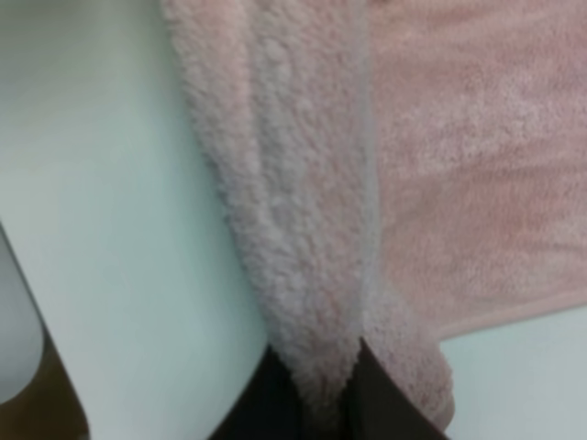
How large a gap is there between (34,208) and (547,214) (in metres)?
0.21

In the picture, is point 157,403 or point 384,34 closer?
point 384,34

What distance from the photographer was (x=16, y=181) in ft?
0.73

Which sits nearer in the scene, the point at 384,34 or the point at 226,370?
the point at 384,34

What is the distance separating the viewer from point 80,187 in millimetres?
224

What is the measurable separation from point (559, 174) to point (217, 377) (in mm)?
165

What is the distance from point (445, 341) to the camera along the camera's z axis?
244 mm

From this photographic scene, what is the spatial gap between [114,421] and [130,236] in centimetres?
8.6

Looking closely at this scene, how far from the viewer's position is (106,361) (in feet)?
0.80

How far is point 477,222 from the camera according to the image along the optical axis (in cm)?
22.6

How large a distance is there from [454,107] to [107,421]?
19.9cm

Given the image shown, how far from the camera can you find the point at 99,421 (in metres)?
0.25

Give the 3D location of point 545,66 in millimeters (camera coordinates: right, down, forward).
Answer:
(94, -58, 212)

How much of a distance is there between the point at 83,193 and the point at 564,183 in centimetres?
19.1

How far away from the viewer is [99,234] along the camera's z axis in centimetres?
22.9

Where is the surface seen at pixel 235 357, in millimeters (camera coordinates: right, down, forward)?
(-26, 60, 244)

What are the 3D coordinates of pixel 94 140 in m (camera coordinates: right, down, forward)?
(-0.079, -0.031, 0.220)

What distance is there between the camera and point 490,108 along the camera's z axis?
21.4 cm

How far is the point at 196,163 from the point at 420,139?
0.09 meters

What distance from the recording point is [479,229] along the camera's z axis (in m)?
0.23
